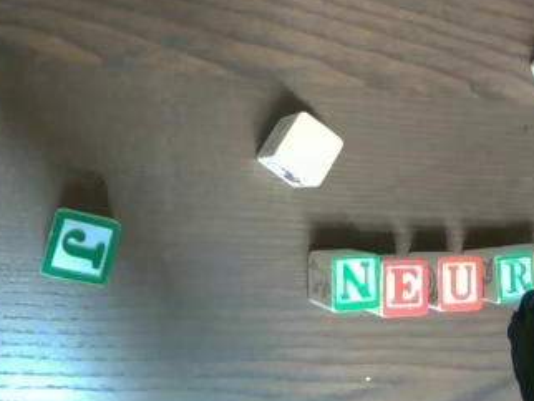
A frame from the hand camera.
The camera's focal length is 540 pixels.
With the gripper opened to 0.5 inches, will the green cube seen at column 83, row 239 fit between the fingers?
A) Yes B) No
B
